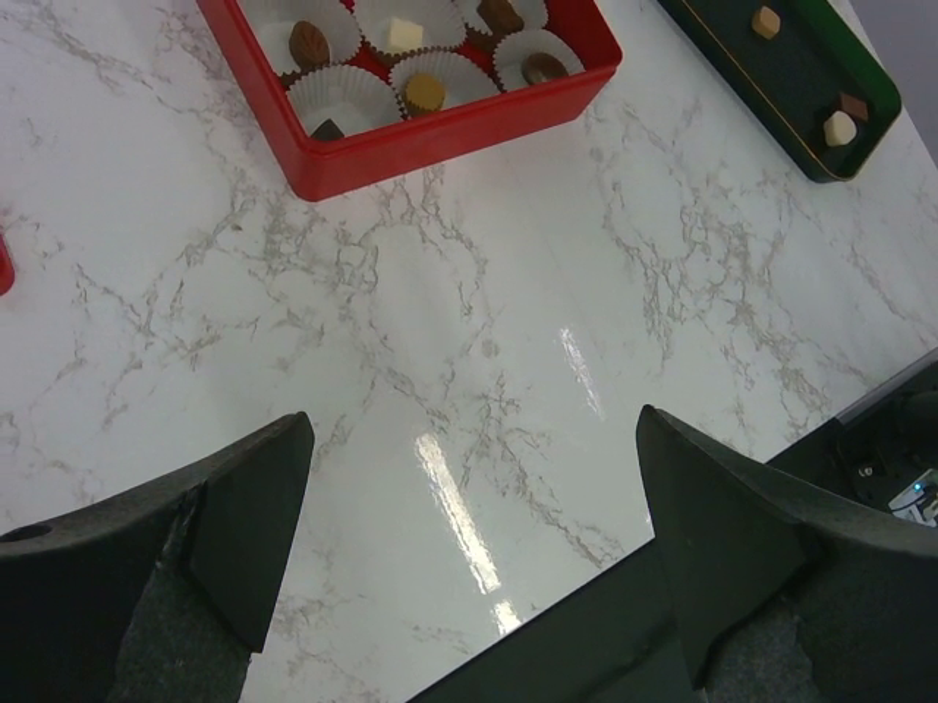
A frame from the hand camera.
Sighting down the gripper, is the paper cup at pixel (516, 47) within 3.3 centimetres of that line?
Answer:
no
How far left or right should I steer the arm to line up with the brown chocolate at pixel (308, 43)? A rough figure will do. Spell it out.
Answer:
left by eleven centimetres
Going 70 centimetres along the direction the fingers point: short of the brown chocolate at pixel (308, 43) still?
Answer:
no
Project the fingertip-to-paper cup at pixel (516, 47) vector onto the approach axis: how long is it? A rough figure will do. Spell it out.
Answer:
thirty-seven centimetres
